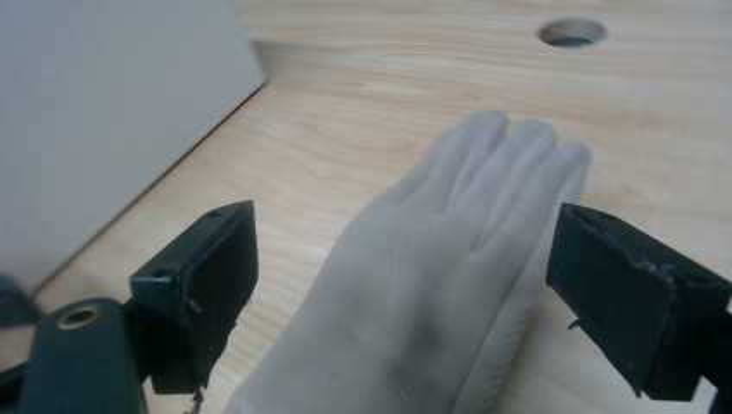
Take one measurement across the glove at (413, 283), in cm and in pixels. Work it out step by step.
Actual size ≈ 7.9 cm
Edge pixels: (343, 236), (513, 351)
Apparent size = √((513 - 343)² + (351 - 236)²) = 205 px
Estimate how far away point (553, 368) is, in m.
0.150
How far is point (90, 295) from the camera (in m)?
0.226
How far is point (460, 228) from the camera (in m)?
0.152
